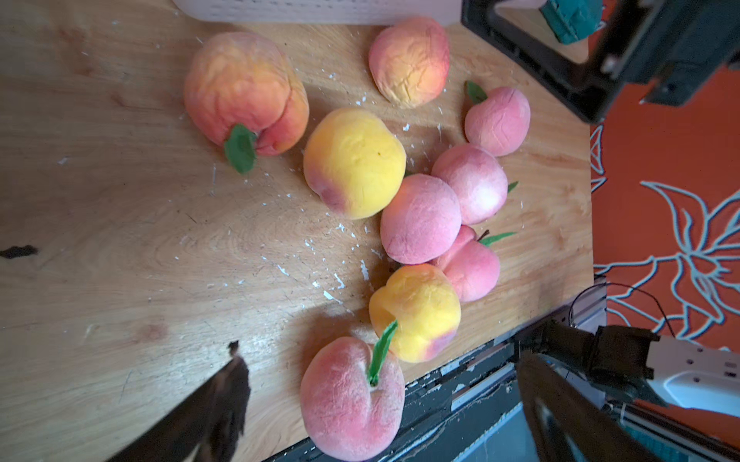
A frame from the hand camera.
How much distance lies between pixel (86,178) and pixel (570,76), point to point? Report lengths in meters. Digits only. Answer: 0.261
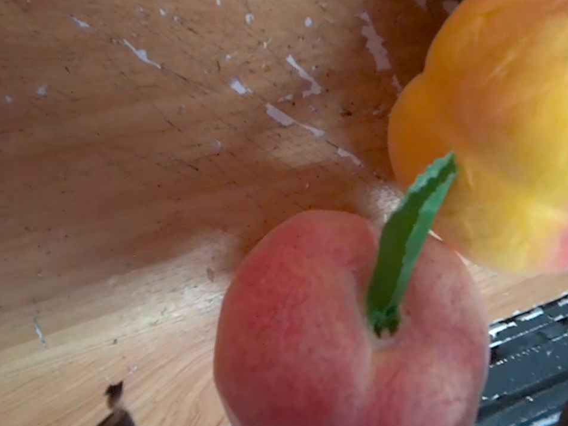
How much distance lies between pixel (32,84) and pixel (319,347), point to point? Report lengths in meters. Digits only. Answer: 0.115
